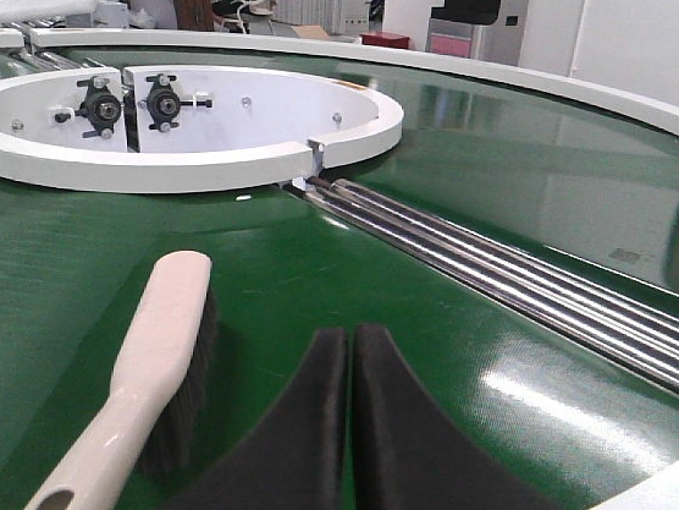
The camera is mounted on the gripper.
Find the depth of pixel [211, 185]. 650 mm
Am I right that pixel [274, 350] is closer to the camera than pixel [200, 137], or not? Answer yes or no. yes
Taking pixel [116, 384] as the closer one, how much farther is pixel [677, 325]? 188 mm
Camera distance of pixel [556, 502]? 316 mm
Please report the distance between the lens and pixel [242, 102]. 1168 mm
